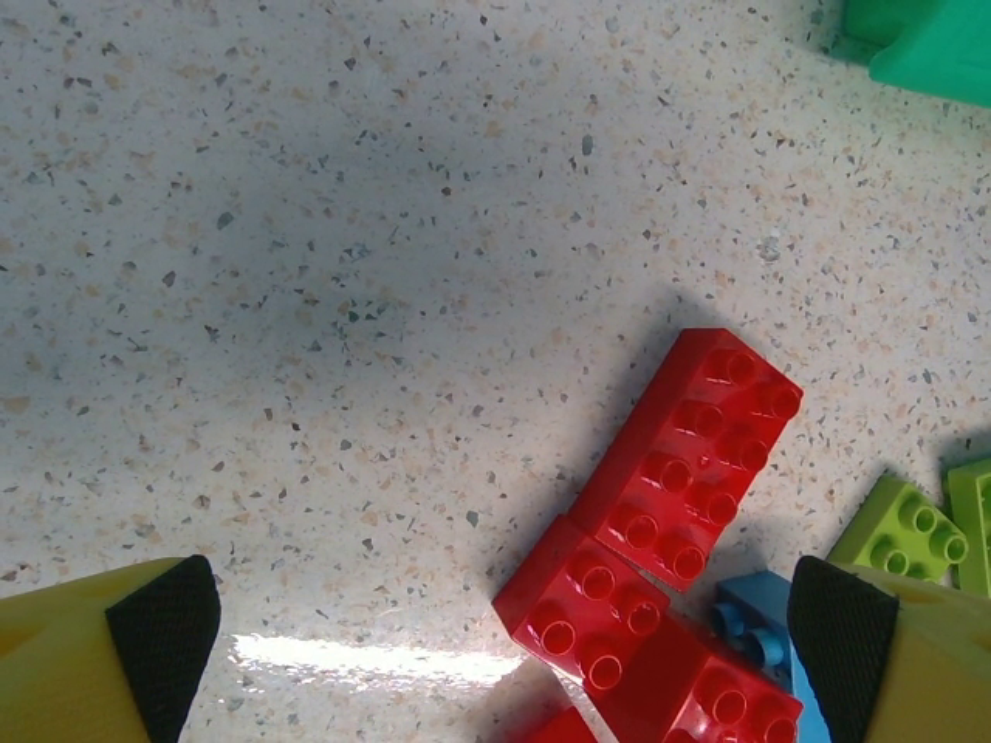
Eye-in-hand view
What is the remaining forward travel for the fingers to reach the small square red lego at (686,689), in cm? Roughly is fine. The forward distance from the fingertips along the tool axis to the small square red lego at (686,689) is 2 centimetres.
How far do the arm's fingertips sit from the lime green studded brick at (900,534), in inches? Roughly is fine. The separation between the fingertips and the lime green studded brick at (900,534) measures 6 inches.
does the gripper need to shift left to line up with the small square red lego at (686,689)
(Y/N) N
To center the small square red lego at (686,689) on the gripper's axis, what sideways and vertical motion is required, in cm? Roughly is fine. The alignment correction needed for the small square red lego at (686,689) in gripper coordinates is 4 centimetres to the right and 5 centimetres down.
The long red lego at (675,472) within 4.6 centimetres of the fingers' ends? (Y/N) N
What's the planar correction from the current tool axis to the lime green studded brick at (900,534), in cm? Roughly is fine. The sideways and vertical offset from the gripper's axis to the lime green studded brick at (900,534) is 12 centimetres to the right and 6 centimetres down.
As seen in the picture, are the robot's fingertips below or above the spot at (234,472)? The robot's fingertips appear below the spot at (234,472) in the picture.
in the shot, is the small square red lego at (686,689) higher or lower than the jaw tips In the shot, the small square red lego at (686,689) appears lower than the jaw tips.
